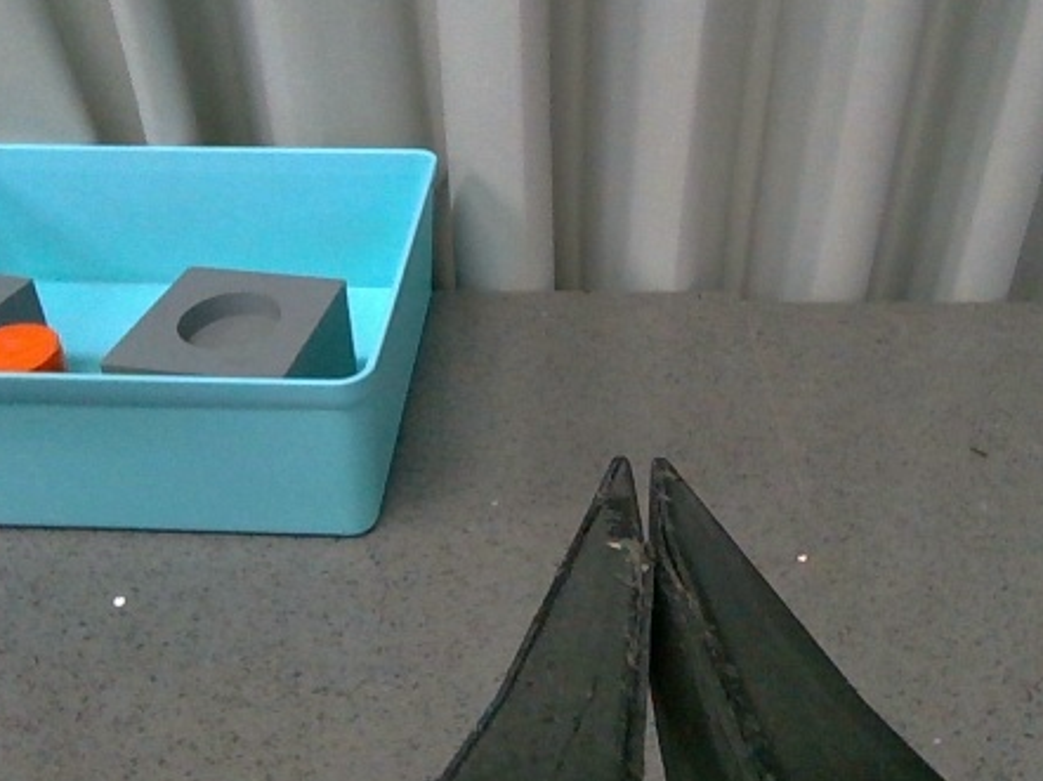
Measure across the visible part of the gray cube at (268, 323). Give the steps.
True size ≈ 10.3 cm
Endpoints: (139, 319), (349, 326)
Apparent size = √((349 - 139)² + (326 - 319)²) = 210 px
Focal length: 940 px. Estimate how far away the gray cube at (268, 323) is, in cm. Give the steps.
Distance from the camera = focal length · true size / apparent size = 940 · 10.3 / 210 = 46.1 cm
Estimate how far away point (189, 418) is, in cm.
40.5
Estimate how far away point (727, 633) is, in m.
0.07
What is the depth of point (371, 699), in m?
0.38
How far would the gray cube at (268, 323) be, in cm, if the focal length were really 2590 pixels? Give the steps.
Distance from the camera = focal length · true size / apparent size = 2590 · 10.3 / 210 = 127.0 cm
